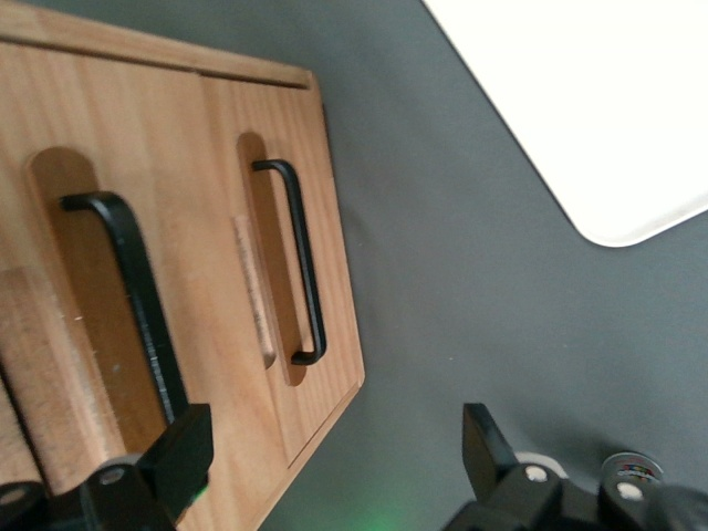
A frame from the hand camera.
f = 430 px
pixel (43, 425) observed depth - 8 inches
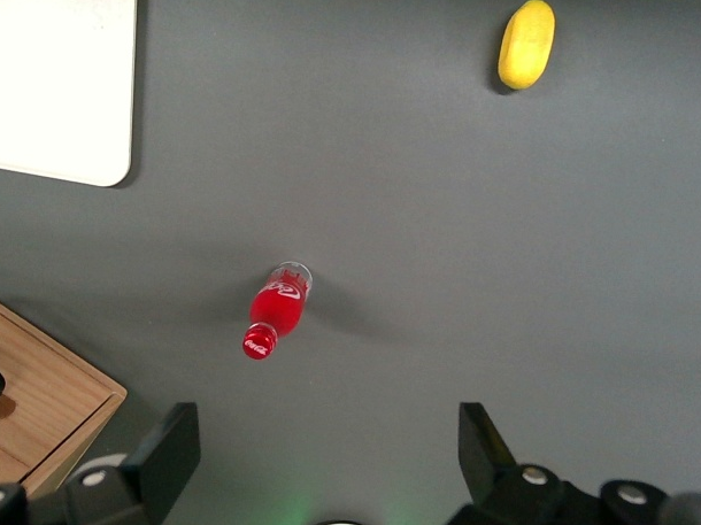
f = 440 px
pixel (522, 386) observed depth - 24 inches
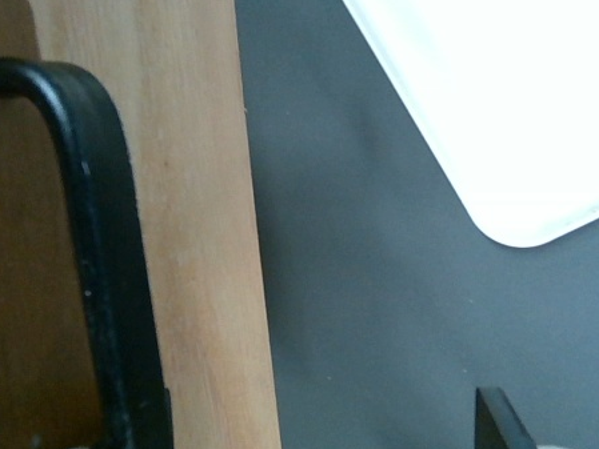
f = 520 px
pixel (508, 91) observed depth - 12 inches
